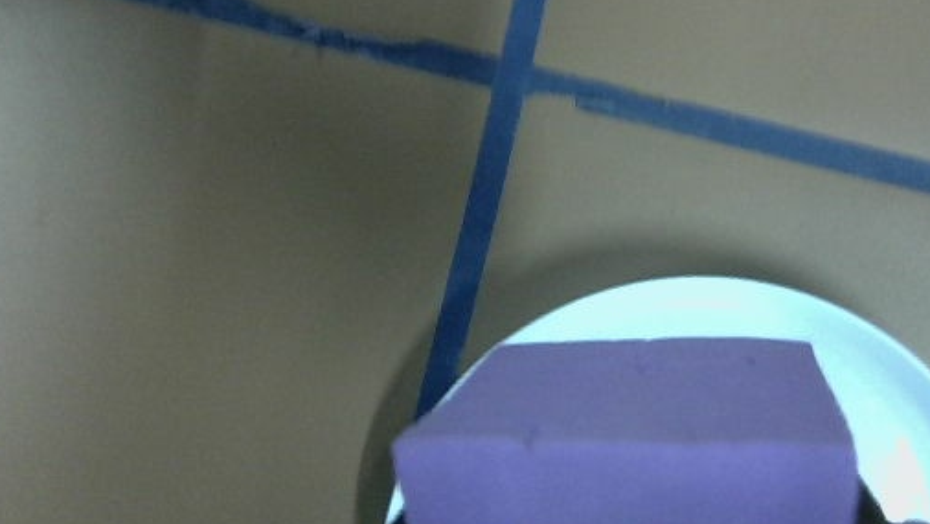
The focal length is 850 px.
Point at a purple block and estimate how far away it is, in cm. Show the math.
Position in the image: (627, 473)
Endpoints: (397, 472), (855, 472)
Span in the image = 855 - 397 = 458 px
Actual span ≈ 6.4 cm
Depth = focal length * actual span / span in the image = 850 * 6.4 / 458 = 11.9 cm
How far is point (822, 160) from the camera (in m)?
0.258
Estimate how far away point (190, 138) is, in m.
0.263
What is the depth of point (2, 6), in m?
0.263
